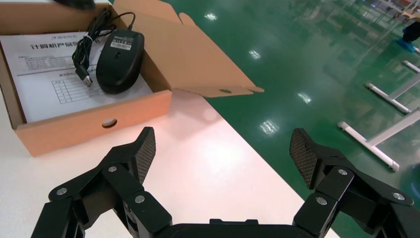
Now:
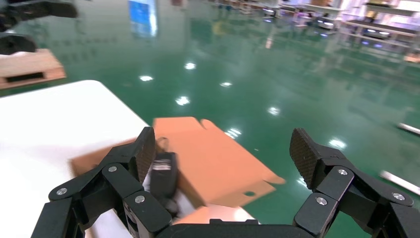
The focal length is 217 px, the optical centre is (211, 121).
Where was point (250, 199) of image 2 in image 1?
[224, 94]
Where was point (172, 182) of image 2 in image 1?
[132, 57]
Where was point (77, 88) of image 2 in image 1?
out of view
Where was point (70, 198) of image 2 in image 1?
on the gripper
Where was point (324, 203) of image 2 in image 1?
on the gripper
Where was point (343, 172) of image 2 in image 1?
on the gripper
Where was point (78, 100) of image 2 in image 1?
out of view
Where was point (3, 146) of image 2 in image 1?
out of view
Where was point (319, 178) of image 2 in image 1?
on the gripper
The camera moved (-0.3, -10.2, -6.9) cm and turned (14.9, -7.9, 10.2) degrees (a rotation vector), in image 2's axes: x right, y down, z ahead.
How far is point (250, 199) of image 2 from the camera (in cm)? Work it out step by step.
Match in image 1: (224, 94)
Lens distortion: small
Without the rotation = (224, 94) rotated by (-14.9, 7.9, -10.2) degrees = (254, 146)
Shift in y = 146 - 199 = -53 px
Pixels from centre = 146 - 121 = 25 px
Depth = (focal length * move down - pixels from centre * move ahead) / shift = (217 * (-10.2) - 25 * (-6.9)) / (-53) = (-2213.4 - (-172.5)) / (-53) = -2040.9 / (-53) = 38.5 cm
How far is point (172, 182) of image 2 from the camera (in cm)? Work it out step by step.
Match in image 1: (132, 57)
Lens distortion: small
Without the rotation = (132, 57) rotated by (-14.9, 7.9, -10.2) degrees = (162, 128)
Shift in y = 128 - 182 = -54 px
Pixels from centre = 128 - 121 = 7 px
Depth = (focal length * move down - pixels from centre * move ahead) / shift = (217 * (-10.2) - 7 * (-6.9)) / (-54) = (-2213.4 - (-48.3)) / (-54) = -2165.1 / (-54) = 40.1 cm
